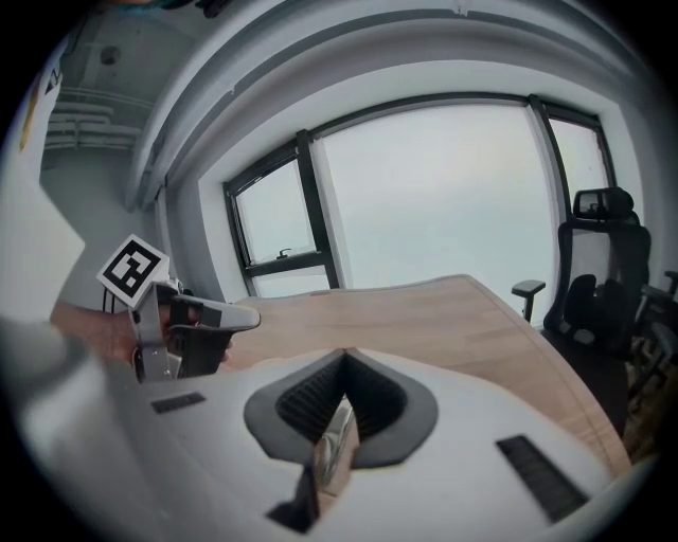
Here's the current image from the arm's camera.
[request] Range to pixel <425, 172>?
[reply] 819 mm.
[request] Checking: how far is pixel <370, 265> from pixel <210, 175>?
[reply] 1517 mm.
[request] Do you think pixel <432, 355> or pixel <210, 175> is closer to the camera?
[reply] Pixel <432, 355>.
[request] Which is closer to where the photo was taken from, pixel <364, 230> or pixel <359, 296>?
[reply] Pixel <359, 296>.
[request] need distance pixel <362, 200> to pixel <432, 355>
[reply] 948 mm.
